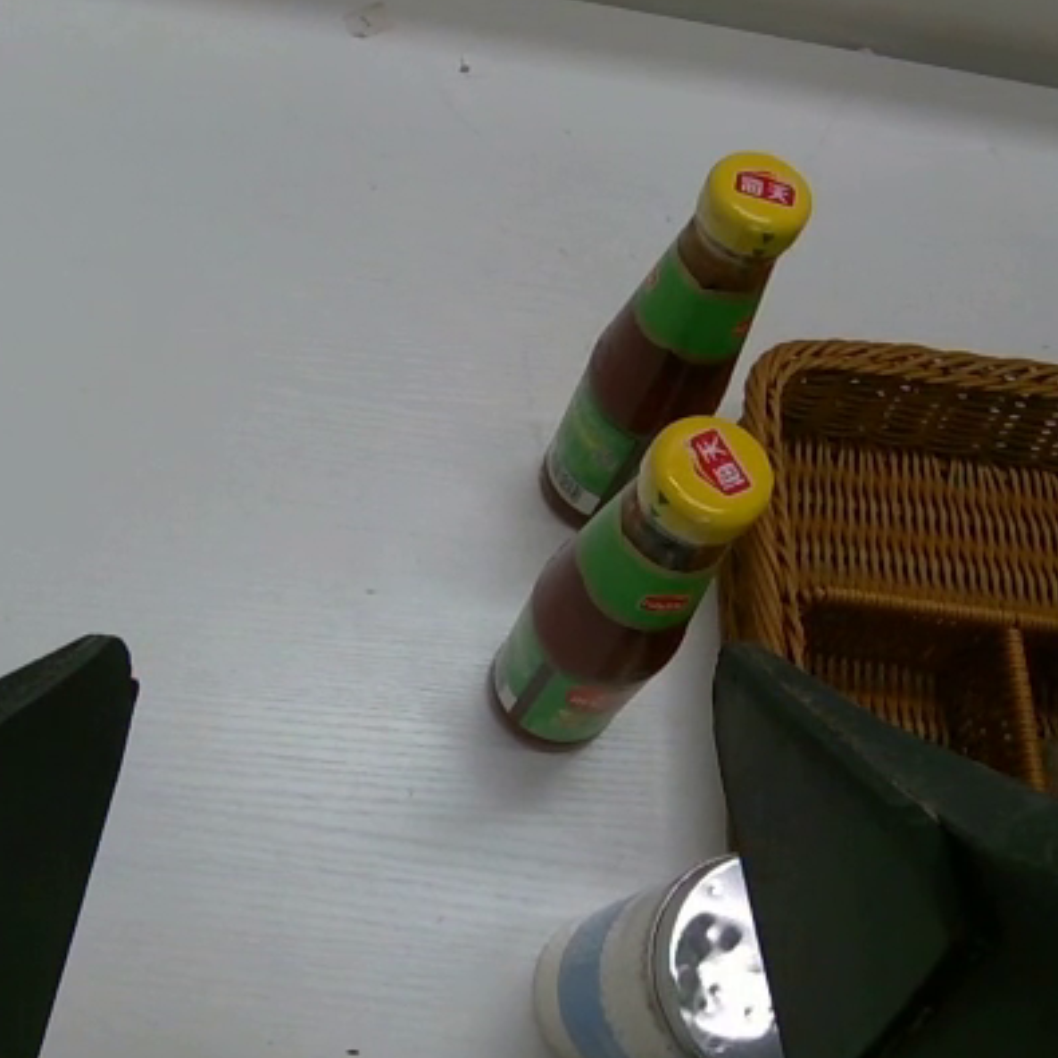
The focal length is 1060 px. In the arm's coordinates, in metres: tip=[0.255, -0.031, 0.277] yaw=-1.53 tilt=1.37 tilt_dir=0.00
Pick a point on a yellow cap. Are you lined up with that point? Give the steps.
Yellow cap: pixel (756, 202)
Where the gripper would land if lowered vertically: (314, 928)
Offset right in the image ≈ 0.109 m
Offset up in the image ≈ 0.183 m
Image right, in the arm's axes = (cos(yaw), sin(yaw)) = (cos(-1.53), sin(-1.53)) = (0.041, -0.999)
Image up, in the arm's axes = (-sin(yaw), cos(yaw)) = (0.999, 0.041)
Move = offset right × image right + offset up × image up = 0.109 × (0.041, -0.999) + 0.183 × (0.999, 0.041) = (0.187, -0.101) m
Target = tip + move = (0.255, -0.031) + (0.187, -0.101) = (0.442, -0.132) m
Distance to move = √(0.187² + (-0.101)²) = 0.213 m
Lined up (within 0.02 m)? 0.213 ≥ 0.02, so no
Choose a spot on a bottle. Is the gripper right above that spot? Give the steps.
Bottle: pixel (662, 362)
Where the gripper would land if lowered vertically: (314, 928)
Offset right in the image ≈ 0.103 m
Offset up in the image ≈ 0.175 m
Image right, in the arm's axes = (cos(yaw), sin(yaw)) = (cos(-1.53), sin(-1.53)) = (0.041, -0.999)
Image up, in the arm's axes = (-sin(yaw), cos(yaw)) = (0.999, 0.041)
Move = offset right × image right + offset up × image up = 0.103 × (0.041, -0.999) + 0.175 × (0.999, 0.041) = (0.179, -0.096) m
Target = tip + move = (0.255, -0.031) + (0.179, -0.096) = (0.434, -0.127) m
Distance to move = √(0.179² + (-0.096)²) = 0.203 m
Lined up (within 0.02 m)? 0.203 ≥ 0.02, so no
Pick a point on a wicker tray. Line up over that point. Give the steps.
Wicker tray: pixel (1013, 555)
Where the gripper would land if lowered vertically: (314, 928)
Offset right in the image ≈ 0.314 m
Offset up in the image ≈ 0.171 m
Image right, in the arm's axes = (cos(yaw), sin(yaw)) = (cos(-1.53), sin(-1.53)) = (0.041, -0.999)
Image up, in the arm's axes = (-sin(yaw), cos(yaw)) = (0.999, 0.041)
Move = offset right × image right + offset up × image up = 0.314 × (0.041, -0.999) + 0.171 × (0.999, 0.041) = (0.184, -0.307) m
Target = tip + move = (0.255, -0.031) + (0.184, -0.307) = (0.439, -0.338) m
Distance to move = √(0.184² + (-0.307)²) = 0.358 m
Already lined up (within 0.02 m)? 0.358 ≥ 0.02, so no
